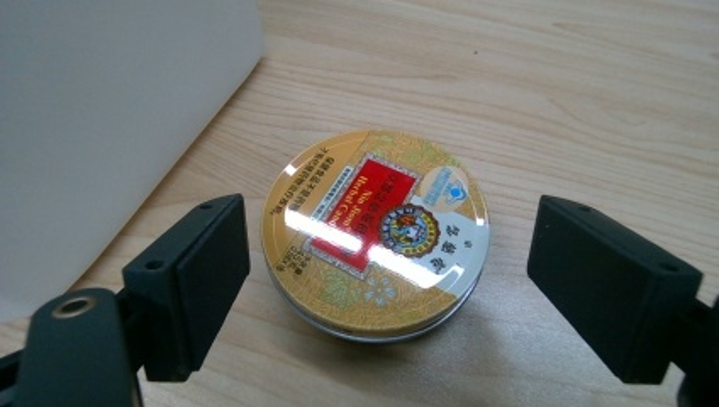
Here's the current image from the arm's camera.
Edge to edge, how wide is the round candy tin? 0.066m
